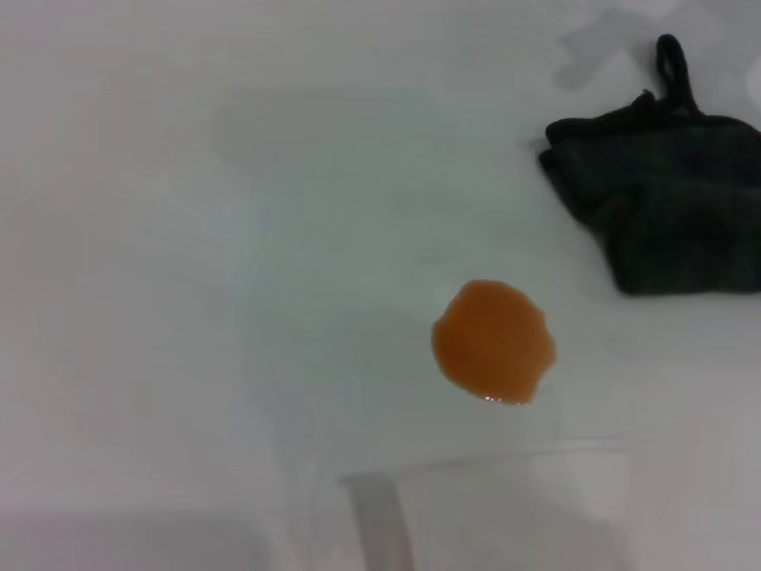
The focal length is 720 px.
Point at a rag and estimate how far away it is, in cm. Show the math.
Location: (665, 201)
Edge pixels: (610, 111), (754, 291)
Size in the image = sqrt((754 - 610)^2 + (291 - 111)^2) = 231 px
True size: about 10.1 cm
Distance from the camera = focal length * true size / size in the image = 720 * 10.1 / 231 = 31.5 cm
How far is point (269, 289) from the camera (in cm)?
27.8
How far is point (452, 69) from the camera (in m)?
0.348
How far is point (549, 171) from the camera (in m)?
0.325
